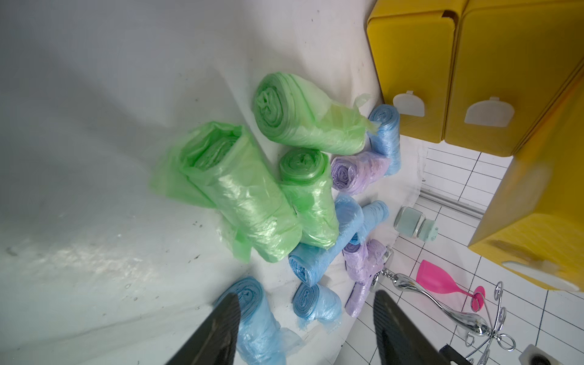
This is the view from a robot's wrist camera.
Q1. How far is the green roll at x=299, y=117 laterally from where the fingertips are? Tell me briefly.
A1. Something like 0.1 cm to the left.

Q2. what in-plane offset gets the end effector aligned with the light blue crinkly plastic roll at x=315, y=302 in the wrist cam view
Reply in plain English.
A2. 1.8 cm to the right and 15.2 cm down in the end effector's frame.

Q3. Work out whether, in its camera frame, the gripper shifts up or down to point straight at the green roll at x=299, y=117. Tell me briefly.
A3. Looks like up.

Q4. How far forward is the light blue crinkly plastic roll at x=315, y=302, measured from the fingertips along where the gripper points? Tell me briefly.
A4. 10.3 cm ahead.

